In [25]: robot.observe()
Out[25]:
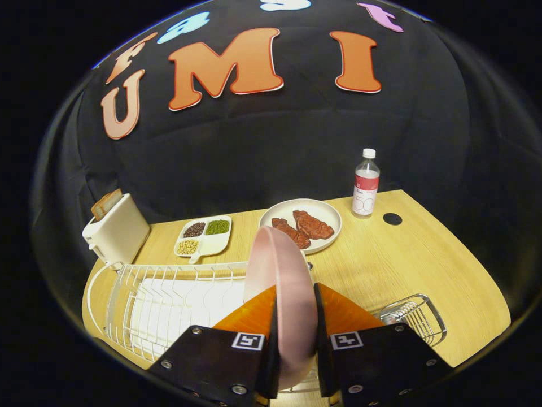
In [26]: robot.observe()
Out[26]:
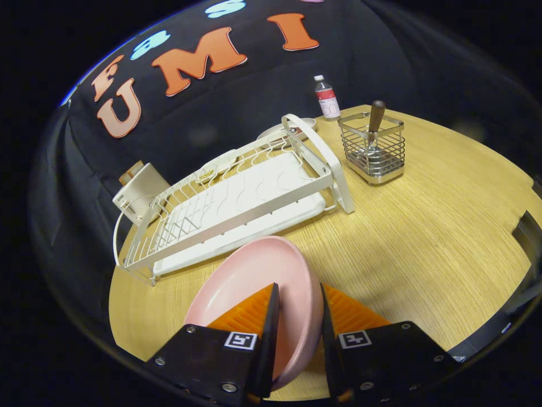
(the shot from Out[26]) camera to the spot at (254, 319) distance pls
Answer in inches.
Looks like 3.5 inches.
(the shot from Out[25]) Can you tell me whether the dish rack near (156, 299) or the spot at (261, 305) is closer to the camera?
The spot at (261, 305), by the look of it.
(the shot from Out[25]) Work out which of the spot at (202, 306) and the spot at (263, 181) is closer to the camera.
It's the spot at (202, 306).
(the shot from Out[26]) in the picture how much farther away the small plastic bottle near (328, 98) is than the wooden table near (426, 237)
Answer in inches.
Close to 11.8 inches.
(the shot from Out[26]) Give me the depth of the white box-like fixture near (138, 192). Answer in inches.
I'd say 17.2 inches.
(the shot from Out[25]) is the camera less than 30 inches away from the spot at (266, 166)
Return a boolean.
True
